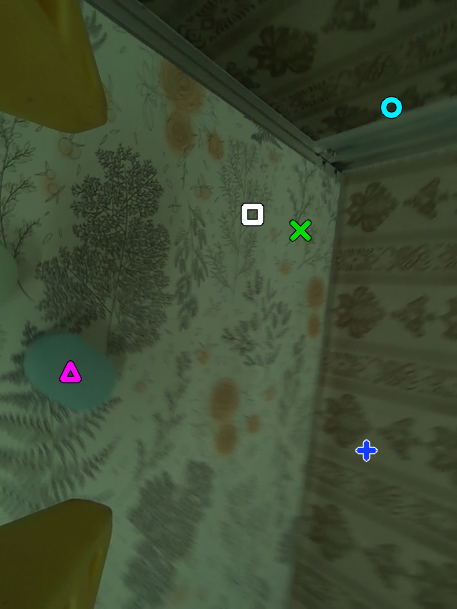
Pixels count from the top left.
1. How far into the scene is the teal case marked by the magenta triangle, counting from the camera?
about 23.4 cm
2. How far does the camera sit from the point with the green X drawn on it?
about 42.9 cm
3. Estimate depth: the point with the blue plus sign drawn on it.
about 45.2 cm
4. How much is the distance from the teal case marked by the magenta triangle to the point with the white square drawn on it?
about 23.1 cm
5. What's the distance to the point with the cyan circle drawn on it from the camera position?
about 42.8 cm
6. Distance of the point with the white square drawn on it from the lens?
about 37.4 cm
